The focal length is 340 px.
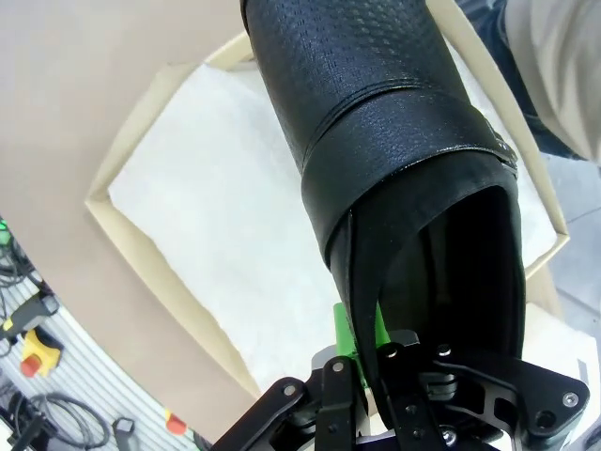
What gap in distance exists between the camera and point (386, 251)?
0.091 meters

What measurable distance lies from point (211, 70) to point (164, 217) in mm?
190

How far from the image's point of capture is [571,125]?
39.3 cm

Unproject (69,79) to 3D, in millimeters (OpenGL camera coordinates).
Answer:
(-293, 191, -328)

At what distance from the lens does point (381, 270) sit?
0.305ft

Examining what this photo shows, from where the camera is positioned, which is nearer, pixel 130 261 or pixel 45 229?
pixel 130 261

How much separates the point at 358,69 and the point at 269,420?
11.1 cm

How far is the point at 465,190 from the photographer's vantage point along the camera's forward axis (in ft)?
0.273

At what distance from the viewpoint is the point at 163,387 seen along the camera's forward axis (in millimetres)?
459

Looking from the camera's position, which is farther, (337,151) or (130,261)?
(130,261)

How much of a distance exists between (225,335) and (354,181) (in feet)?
1.217

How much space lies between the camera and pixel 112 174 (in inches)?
13.54

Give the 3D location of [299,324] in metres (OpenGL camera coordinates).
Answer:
(-0.004, -0.098, -0.350)

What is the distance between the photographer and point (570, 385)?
6.9 cm

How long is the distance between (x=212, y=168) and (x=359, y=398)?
0.241 meters

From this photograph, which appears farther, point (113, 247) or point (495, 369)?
point (113, 247)

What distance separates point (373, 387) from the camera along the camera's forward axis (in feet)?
0.324
